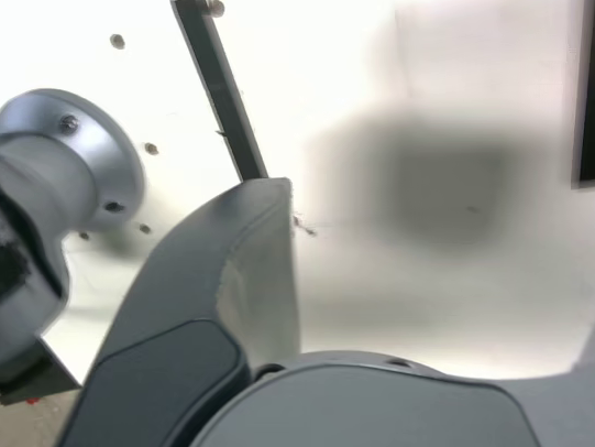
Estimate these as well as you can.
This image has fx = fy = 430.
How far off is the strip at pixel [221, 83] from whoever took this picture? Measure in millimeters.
~242 millimeters
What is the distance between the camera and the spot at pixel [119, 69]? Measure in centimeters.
~24.9 centimeters
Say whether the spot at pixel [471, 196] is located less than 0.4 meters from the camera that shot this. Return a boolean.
true
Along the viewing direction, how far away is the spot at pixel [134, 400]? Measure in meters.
~0.064 meters
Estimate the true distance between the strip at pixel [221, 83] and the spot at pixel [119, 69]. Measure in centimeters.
~6.3 centimeters
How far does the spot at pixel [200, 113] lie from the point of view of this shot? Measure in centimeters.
~25.6 centimeters
